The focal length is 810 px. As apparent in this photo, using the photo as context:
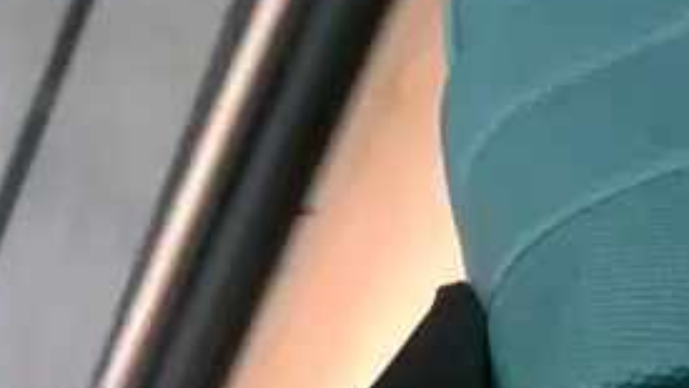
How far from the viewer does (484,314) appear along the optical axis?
0.310 feet

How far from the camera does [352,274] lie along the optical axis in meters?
0.210

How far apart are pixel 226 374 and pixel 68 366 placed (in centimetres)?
148.8

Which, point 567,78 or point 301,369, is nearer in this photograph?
point 567,78

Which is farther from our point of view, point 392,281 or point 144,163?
point 144,163

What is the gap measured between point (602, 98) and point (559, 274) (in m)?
0.025

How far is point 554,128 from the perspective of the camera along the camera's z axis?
0.098m

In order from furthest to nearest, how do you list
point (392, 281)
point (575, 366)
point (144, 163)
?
point (144, 163) → point (392, 281) → point (575, 366)

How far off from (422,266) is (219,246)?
2.22 inches

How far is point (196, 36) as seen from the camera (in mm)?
1499

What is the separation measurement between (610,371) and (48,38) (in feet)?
6.019

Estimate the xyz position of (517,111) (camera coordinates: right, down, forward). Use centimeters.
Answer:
(2.3, -1.1, 10.5)

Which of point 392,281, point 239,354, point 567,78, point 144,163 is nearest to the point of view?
point 567,78

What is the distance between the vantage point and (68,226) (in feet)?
5.421

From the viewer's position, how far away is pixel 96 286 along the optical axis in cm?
158.8

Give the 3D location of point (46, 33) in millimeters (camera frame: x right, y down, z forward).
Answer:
(-623, -338, 1766)

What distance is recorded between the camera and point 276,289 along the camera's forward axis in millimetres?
223

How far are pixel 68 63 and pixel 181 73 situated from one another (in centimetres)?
33.4

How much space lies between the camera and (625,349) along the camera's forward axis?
0.241 ft

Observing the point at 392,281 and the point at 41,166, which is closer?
the point at 392,281

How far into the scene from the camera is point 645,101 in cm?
9.3

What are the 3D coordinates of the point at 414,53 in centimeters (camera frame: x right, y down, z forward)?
(1.8, -3.6, 20.6)

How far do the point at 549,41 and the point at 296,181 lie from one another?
0.120 metres
